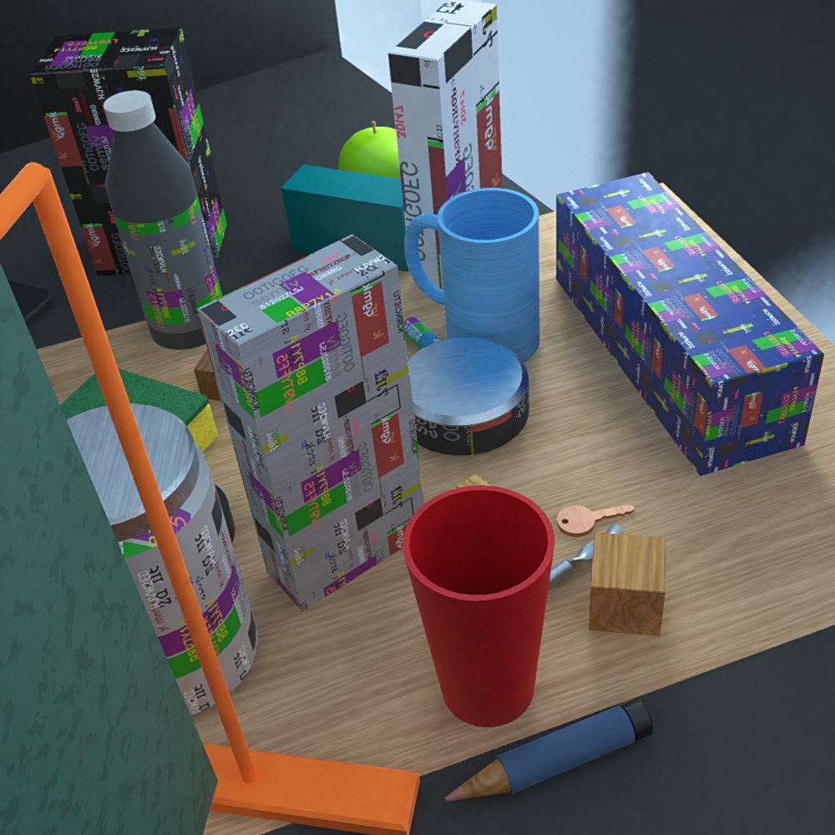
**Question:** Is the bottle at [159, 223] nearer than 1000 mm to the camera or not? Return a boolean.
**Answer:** True

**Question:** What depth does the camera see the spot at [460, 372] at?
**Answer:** About 702 mm.

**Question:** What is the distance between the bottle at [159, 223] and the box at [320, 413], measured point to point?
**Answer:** About 259 mm.

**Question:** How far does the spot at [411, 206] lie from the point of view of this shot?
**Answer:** About 791 mm.

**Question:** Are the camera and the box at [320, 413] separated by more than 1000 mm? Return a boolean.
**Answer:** False

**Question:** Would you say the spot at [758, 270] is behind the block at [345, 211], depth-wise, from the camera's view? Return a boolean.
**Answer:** True

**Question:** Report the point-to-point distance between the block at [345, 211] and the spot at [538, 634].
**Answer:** About 427 mm.

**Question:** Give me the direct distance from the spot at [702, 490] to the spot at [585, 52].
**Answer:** About 620 mm.

